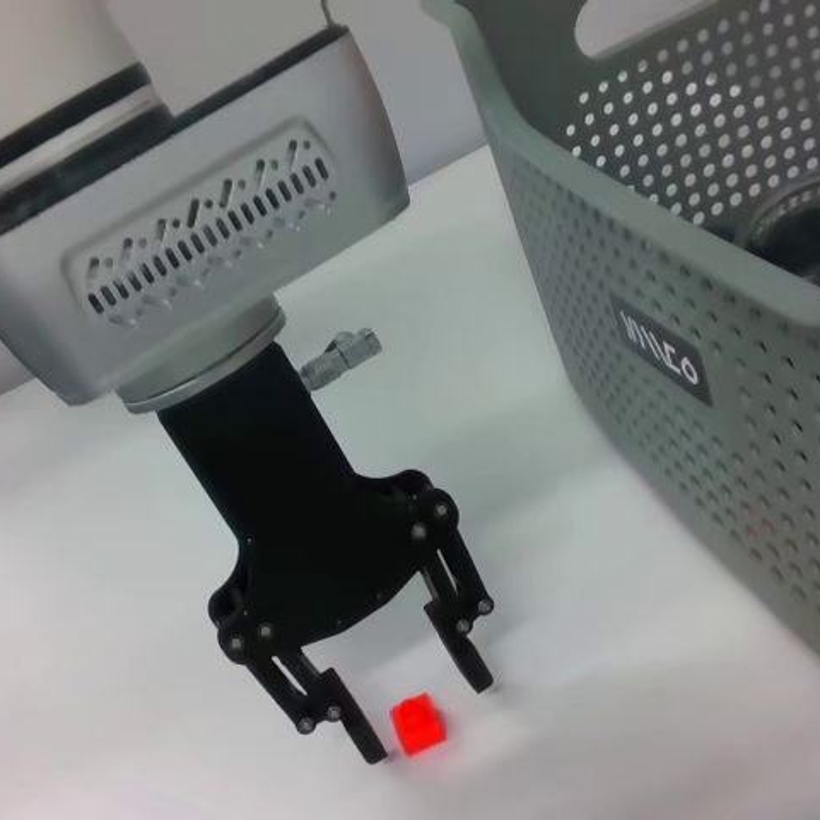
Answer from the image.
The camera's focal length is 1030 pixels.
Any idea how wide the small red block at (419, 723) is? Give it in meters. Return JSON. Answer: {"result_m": 0.018}
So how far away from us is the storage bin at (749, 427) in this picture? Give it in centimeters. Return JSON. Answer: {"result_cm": 29.4}
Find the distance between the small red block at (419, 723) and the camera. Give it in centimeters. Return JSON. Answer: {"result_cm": 37.0}
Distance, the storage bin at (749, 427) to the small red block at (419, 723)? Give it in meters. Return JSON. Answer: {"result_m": 0.157}
